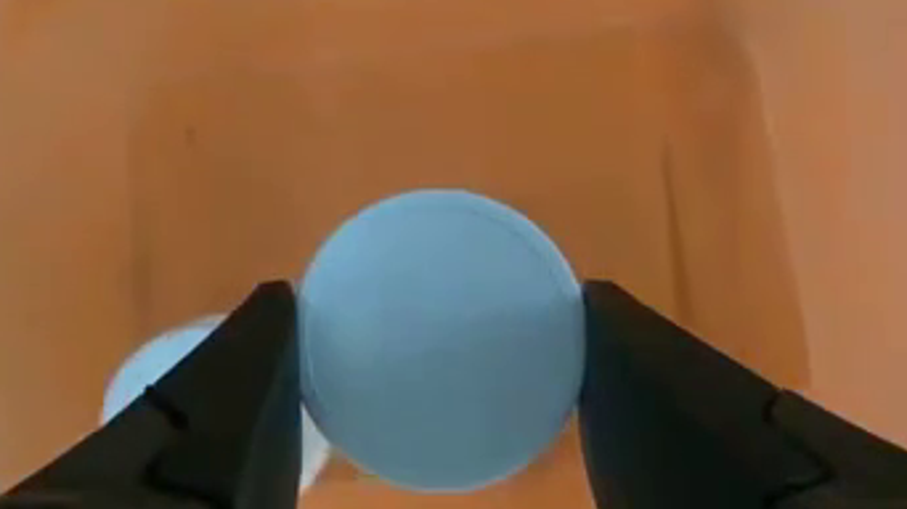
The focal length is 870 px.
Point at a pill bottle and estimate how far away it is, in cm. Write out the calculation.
Pixel: (441, 340)
Endpoints: (440, 189), (440, 491)
Span in the image = 491 − 189 = 302 px
True span ≈ 3.7 cm
Distance from the camera = focal length × true span ÷ span in the image = 870 × 3.7 ÷ 302 = 10.7 cm
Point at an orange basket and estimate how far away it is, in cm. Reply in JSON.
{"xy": [857, 216], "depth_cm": 21.5}
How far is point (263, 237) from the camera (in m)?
0.23
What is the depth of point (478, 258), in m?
0.11
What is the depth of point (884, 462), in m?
0.06
